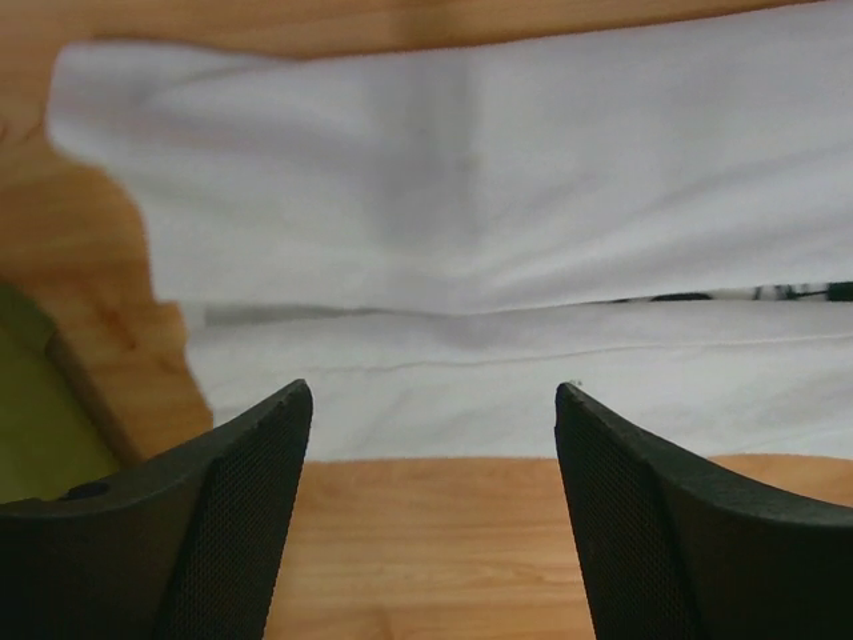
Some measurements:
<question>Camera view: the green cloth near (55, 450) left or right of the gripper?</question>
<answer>Left for the green cloth near (55, 450).</answer>
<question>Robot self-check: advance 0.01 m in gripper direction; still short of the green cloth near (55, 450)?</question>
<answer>Yes</answer>
